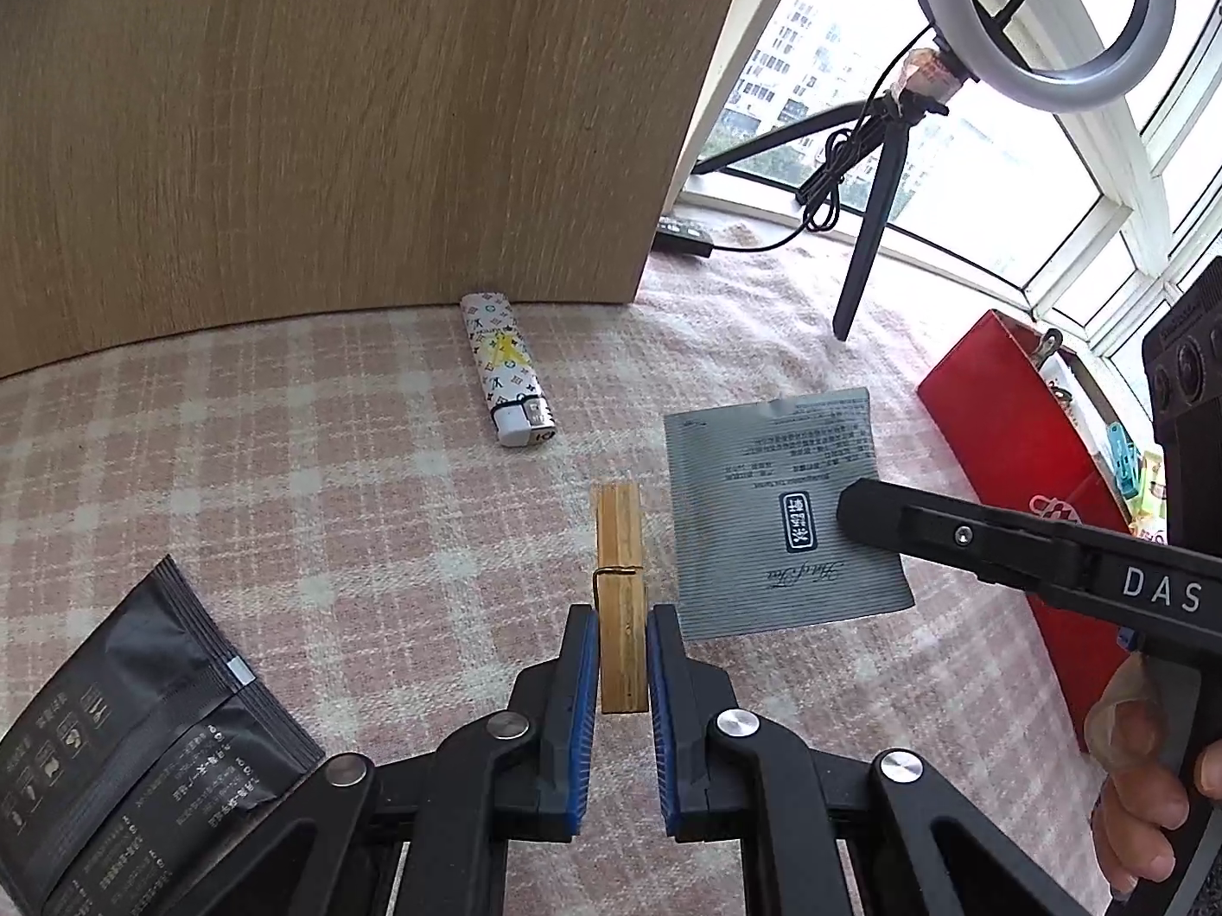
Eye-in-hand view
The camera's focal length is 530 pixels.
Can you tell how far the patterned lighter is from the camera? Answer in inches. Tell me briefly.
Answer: Seen from the camera, the patterned lighter lies at a depth of 7.8 in.
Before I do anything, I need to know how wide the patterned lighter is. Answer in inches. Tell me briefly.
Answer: Side to side, the width of the patterned lighter is about 0.9 in.
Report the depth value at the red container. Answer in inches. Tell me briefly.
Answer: Seen from the camera, the red container lies at a depth of 11.4 in.
